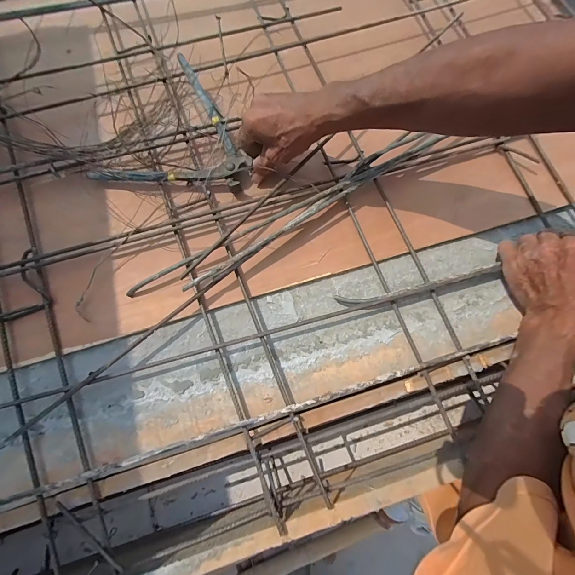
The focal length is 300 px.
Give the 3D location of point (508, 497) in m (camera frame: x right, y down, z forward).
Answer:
(0.162, 0.153, 0.222)

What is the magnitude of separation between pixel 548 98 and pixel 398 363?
10.77 inches

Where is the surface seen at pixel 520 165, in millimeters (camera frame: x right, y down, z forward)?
(324, -170, 422)

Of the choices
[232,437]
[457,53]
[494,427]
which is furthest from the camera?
[232,437]

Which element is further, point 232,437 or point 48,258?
point 48,258

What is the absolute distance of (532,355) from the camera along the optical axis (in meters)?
0.309

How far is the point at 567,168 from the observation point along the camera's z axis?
1.360 ft

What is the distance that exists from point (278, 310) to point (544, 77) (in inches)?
12.19

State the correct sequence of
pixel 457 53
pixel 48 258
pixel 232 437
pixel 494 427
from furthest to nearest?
pixel 48 258 > pixel 232 437 > pixel 494 427 > pixel 457 53

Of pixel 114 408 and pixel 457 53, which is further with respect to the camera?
pixel 114 408

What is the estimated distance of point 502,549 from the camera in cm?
18.9

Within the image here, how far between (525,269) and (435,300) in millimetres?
99

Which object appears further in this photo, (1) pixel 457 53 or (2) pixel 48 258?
(2) pixel 48 258

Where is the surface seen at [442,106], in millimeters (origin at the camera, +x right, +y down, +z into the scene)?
(137, -160, 268)

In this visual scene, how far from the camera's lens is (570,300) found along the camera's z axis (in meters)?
0.307

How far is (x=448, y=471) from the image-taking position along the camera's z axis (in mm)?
322

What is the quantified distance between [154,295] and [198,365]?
105 millimetres

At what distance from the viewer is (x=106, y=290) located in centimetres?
37.4

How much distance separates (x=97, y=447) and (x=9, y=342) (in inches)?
6.46

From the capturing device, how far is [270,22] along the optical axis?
501mm

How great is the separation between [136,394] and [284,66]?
20.79 inches

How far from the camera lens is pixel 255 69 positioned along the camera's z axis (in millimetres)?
481

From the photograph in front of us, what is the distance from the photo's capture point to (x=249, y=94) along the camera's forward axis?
0.468m
